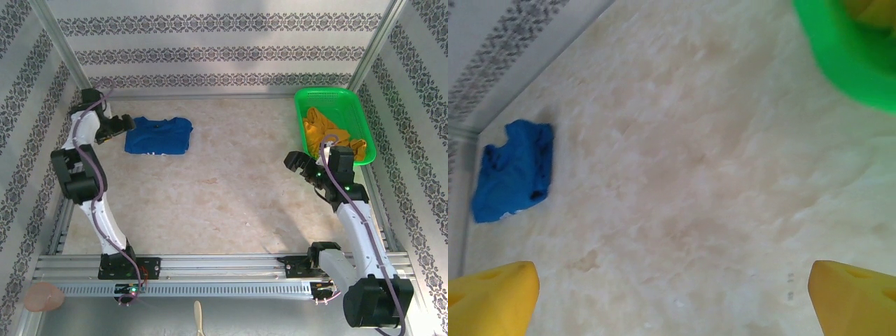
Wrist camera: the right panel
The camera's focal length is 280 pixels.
Can you measure the t-shirt near (511, 172) to pixel (621, 247) in cm? Round it. Tell me briefly. Answer: Measured point to point, the t-shirt near (511, 172) and pixel (621, 247) are 29 cm apart.
Can you measure pixel (634, 289) to pixel (844, 315) in cm? Round it. Tell me briefly. Answer: Measured point to point, pixel (634, 289) and pixel (844, 315) are 28 cm apart.
Can you measure pixel (689, 198) to pixel (650, 82) in cm? Round it. Tell me briefly. Answer: Measured point to point, pixel (689, 198) and pixel (650, 82) are 18 cm apart.
Can you measure pixel (832, 259) to pixel (660, 224) in cm? Round it. Tell me briefly. Answer: Measured point to point, pixel (832, 259) and pixel (660, 224) are 17 cm apart.
What's the distance to the t-shirt near (511, 172) from the camera position in cm? Round it. Tell me briefly. Answer: The camera is separated from the t-shirt near (511, 172) by 50 cm.
What's farther from the viewpoint: pixel (650, 82) or pixel (660, 224)? Tell me briefly. Answer: In this photo, of pixel (650, 82) and pixel (660, 224), the more distant one is pixel (650, 82).
